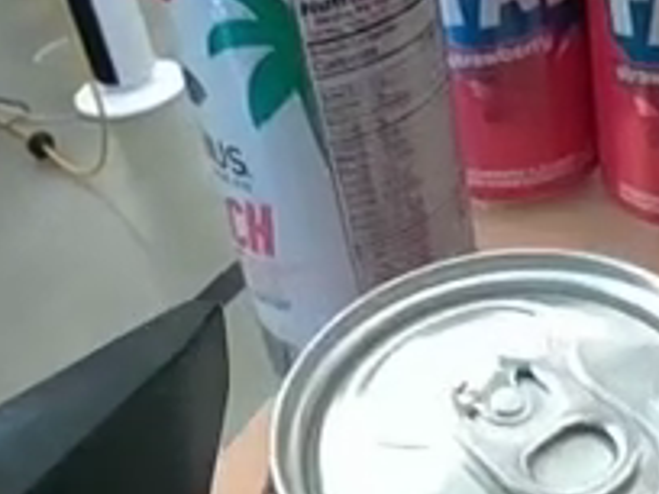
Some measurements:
Operator: Tell me which of the spot at (137, 408) and the spot at (495, 401) sits nearer to the lens.
Robot: The spot at (137, 408).
Operator: How much extra distance from the camera does the spot at (198, 279) have compared with the spot at (560, 379) in m? Roughly is fine.
Robot: About 1.96 m.
Operator: Now determine: the spot at (121, 205) or the spot at (531, 476), which is farther from the camera?
Robot: The spot at (121, 205).
Operator: Depth to the spot at (33, 182), please. I need it in m. Roughly is fine.
Robot: About 2.52 m.
Operator: Tell me how far it is between the spot at (531, 476) and the spot at (198, 279). I need it in m. Roughly is fine.
Robot: About 1.99 m.
